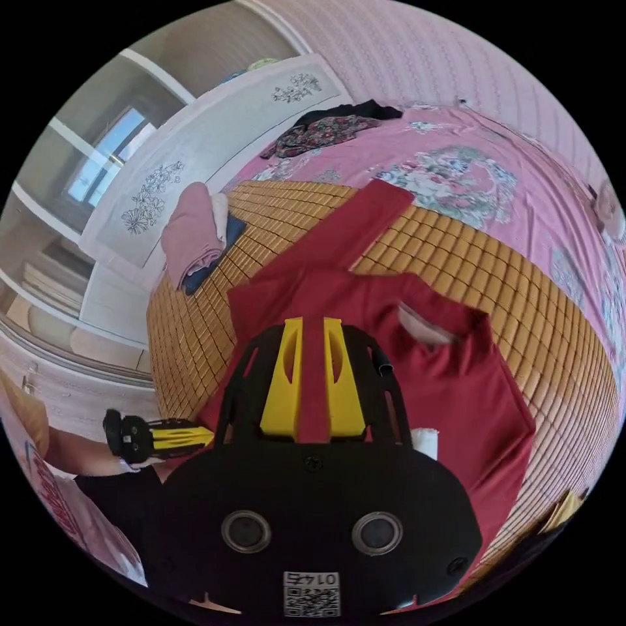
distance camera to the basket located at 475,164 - Basket not found.
red long sleeve (x, y) - 469,398
lens-to-point at 258,173 distance - 62.9 cm.
